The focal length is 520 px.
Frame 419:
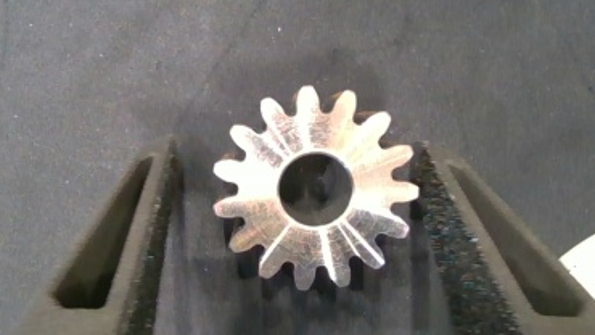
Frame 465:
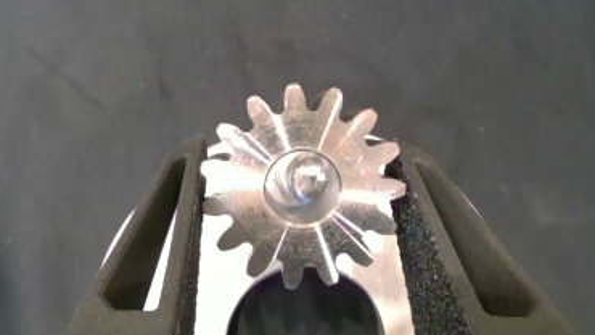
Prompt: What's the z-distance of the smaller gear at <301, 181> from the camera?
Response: Around 0.111 meters.

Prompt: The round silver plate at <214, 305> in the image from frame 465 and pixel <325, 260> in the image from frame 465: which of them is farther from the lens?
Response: The round silver plate at <214, 305> in the image from frame 465.

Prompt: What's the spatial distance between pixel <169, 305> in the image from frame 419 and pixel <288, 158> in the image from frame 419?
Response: Around 0.052 meters.

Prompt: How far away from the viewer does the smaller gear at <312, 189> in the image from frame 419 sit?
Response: Around 0.129 meters.

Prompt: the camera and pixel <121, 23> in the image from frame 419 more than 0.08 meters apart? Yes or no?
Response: Yes.

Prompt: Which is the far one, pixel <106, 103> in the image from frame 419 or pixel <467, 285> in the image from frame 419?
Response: Pixel <106, 103> in the image from frame 419.

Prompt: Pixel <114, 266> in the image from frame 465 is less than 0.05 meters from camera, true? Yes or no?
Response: No.

